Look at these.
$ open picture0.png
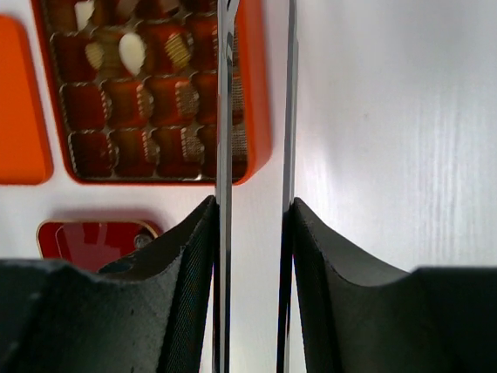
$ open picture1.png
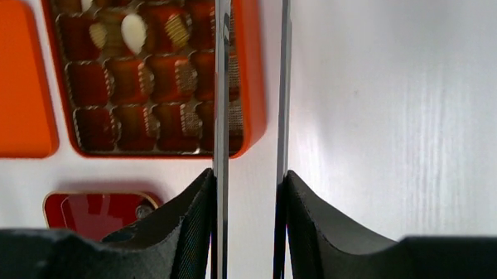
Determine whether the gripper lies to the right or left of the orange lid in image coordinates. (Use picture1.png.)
Right.
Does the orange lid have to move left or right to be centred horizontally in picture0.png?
Right.
